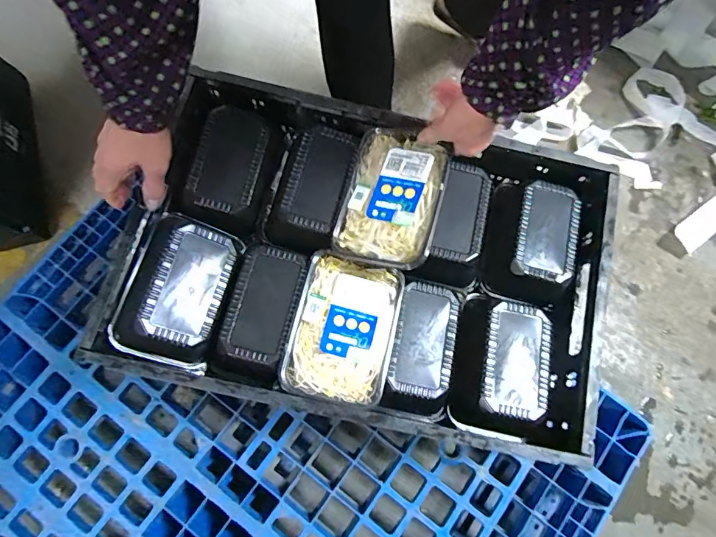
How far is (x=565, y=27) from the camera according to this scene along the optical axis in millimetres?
354

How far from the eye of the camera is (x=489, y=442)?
19.85 inches

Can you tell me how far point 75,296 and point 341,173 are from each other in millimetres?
529

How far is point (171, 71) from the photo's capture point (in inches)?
16.28

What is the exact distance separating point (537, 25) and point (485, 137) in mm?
141

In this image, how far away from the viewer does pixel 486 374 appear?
544 millimetres

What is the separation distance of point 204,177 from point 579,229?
50.7 cm

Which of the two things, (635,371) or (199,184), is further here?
(635,371)

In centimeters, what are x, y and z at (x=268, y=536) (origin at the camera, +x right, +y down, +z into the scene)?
(-13.7, 41.0, 68.4)

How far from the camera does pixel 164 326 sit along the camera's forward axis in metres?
0.507

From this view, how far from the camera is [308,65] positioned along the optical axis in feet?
3.625

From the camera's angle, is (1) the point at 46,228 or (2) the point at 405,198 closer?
(2) the point at 405,198

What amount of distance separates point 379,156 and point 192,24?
0.844 feet

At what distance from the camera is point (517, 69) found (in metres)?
0.400

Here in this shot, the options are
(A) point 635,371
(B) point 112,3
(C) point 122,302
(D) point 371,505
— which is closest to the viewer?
(B) point 112,3

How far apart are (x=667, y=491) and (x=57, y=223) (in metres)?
1.328

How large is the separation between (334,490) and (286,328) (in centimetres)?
33.1

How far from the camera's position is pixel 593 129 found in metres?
0.998

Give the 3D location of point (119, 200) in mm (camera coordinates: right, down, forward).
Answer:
(-275, -79, 515)

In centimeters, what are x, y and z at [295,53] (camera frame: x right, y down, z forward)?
(-15.4, -53.2, 110.3)

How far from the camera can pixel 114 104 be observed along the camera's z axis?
1.337 feet

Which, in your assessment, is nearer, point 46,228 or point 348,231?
point 348,231

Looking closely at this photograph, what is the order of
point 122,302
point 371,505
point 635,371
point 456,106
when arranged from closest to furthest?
point 456,106 → point 122,302 → point 371,505 → point 635,371
